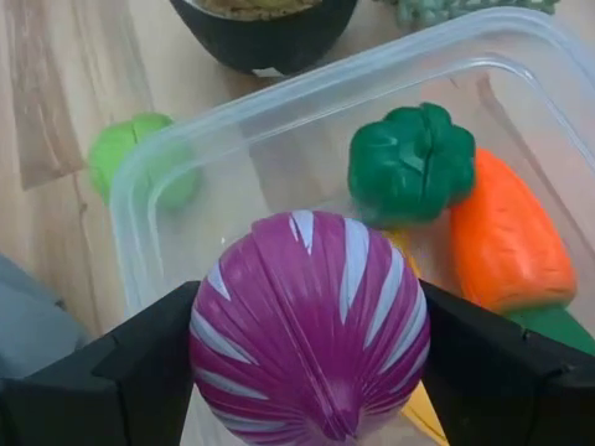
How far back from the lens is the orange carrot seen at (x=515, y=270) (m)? 0.14 m.
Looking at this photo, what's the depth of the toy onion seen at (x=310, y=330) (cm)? 7 cm.
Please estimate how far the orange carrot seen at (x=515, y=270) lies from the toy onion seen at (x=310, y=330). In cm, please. 11 cm.
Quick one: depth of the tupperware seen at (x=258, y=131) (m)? 0.15 m.
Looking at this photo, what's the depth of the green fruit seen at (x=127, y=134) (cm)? 19 cm.
